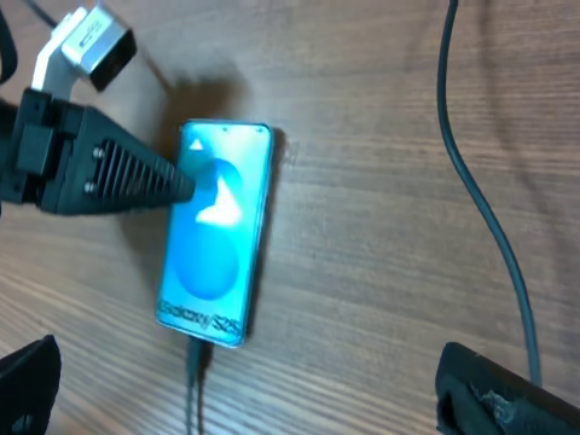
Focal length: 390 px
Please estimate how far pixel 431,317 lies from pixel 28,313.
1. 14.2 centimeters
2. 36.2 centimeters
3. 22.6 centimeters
2.

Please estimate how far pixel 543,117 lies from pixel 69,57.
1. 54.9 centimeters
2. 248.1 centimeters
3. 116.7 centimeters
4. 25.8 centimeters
4.

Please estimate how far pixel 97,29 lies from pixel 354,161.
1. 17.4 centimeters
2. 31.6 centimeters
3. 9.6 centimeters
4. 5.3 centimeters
1.

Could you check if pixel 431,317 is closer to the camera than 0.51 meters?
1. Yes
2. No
1.

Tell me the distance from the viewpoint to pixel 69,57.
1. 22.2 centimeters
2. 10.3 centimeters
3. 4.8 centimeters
1.

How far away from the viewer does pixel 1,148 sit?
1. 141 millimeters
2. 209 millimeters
2.

